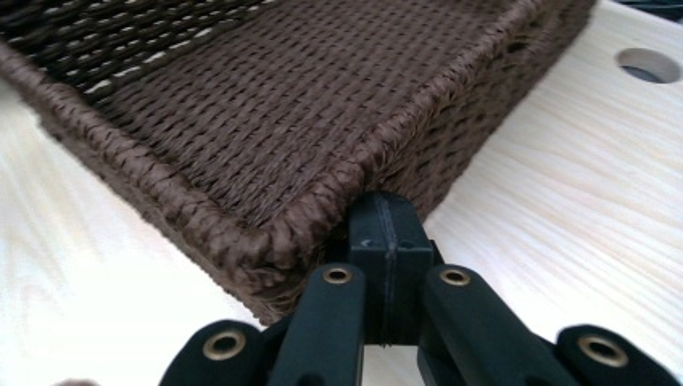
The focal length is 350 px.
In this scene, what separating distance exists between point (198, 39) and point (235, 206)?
188 millimetres

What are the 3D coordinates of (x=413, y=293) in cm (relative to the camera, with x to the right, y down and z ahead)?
(1.6, 2.2, 7.8)

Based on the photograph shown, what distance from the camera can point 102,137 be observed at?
0.358 ft

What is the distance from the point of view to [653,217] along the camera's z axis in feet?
0.694

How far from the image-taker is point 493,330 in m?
0.055

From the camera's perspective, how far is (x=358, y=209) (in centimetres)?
9.3

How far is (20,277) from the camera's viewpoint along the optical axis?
7.75 inches

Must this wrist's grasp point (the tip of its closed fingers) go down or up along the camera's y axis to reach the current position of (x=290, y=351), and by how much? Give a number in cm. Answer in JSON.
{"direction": "down", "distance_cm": 1.7}

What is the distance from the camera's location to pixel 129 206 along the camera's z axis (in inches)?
8.78

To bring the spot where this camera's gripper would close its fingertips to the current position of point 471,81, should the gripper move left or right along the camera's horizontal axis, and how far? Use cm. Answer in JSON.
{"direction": "right", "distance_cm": 5.0}

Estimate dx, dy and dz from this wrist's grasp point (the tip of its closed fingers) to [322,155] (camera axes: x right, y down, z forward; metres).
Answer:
(-0.021, -0.032, 0.121)

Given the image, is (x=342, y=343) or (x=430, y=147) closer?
(x=342, y=343)

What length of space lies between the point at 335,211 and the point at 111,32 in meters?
0.270

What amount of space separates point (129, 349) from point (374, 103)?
21.7 cm

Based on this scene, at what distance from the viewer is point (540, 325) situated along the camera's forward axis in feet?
0.579

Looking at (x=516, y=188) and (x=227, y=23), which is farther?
(x=227, y=23)

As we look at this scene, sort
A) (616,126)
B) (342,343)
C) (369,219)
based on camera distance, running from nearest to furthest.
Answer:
(342,343) → (369,219) → (616,126)

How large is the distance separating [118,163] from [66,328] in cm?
13.6

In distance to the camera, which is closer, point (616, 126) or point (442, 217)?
point (442, 217)

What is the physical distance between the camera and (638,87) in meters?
0.281

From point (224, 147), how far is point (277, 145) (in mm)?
37

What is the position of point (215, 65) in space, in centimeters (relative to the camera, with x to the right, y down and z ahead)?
(-10.7, -10.9, 29.6)

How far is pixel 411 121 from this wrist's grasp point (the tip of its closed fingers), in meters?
0.035

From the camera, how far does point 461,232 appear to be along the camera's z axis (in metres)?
0.208

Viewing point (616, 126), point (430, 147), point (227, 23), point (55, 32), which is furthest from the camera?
point (227, 23)

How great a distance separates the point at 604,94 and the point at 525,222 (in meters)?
0.154

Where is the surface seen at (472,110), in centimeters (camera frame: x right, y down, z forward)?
(6.9, -4.3, 18.3)
